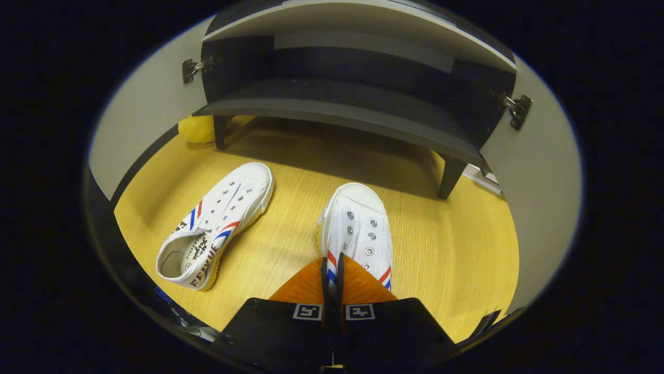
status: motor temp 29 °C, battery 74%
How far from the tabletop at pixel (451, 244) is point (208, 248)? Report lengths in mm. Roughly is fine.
315 millimeters.
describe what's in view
A gripper with orange fingertips is at a white sneaker with red and blue stripes, with a matching sneaker to its left and an open dark cabinet behind them on a yellowish wood-look surface.
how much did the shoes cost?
Can't tell from the photo.
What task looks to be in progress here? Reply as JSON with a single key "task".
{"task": "picking up or arranging a pair of shoes near a small cabinet"}
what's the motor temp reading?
The motor temp is 29 °C.
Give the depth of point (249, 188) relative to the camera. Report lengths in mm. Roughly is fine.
185 millimeters.
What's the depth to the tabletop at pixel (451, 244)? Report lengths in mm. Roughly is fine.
193 millimeters.
